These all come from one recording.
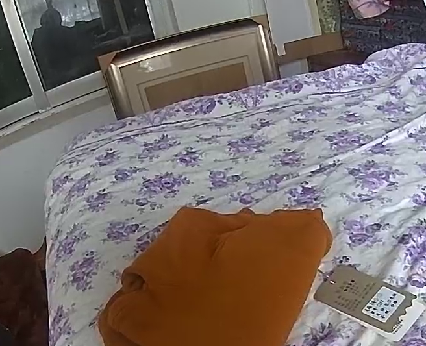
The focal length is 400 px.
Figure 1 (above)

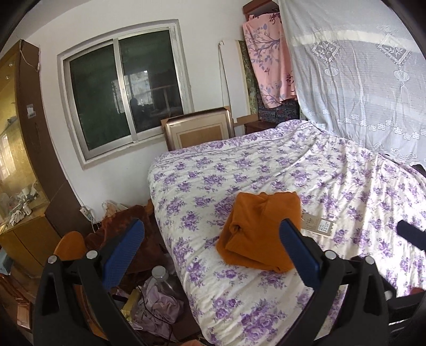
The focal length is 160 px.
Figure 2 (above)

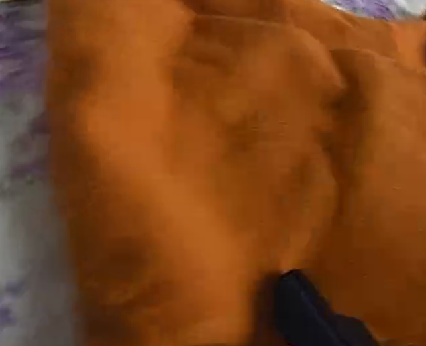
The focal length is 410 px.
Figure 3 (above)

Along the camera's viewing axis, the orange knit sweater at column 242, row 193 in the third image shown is 0.1 m out.
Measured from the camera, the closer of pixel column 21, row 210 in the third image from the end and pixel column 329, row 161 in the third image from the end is pixel column 329, row 161 in the third image from the end.
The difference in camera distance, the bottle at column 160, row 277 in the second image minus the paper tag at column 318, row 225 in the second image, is 0.1 m.
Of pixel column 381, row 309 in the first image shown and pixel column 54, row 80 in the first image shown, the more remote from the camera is pixel column 54, row 80 in the first image shown.
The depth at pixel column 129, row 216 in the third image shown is 0.1 m.
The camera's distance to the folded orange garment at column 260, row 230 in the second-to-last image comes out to 0.3 m.
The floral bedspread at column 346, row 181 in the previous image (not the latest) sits 0.4 m from the camera.
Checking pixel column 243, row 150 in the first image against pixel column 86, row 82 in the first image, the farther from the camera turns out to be pixel column 86, row 82 in the first image.
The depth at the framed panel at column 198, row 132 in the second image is 1.5 m.
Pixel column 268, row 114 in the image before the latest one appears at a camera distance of 1.4 m.
